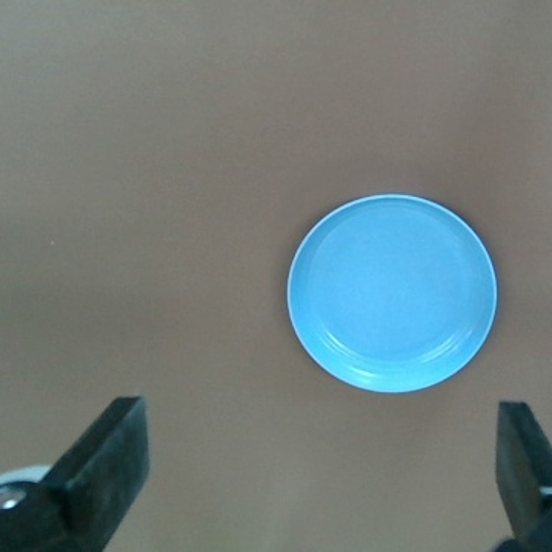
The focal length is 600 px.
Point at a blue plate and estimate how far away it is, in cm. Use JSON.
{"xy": [391, 282], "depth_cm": 58.2}
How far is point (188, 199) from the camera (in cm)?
57.9
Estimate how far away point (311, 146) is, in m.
0.565
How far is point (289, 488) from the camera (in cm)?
63.4
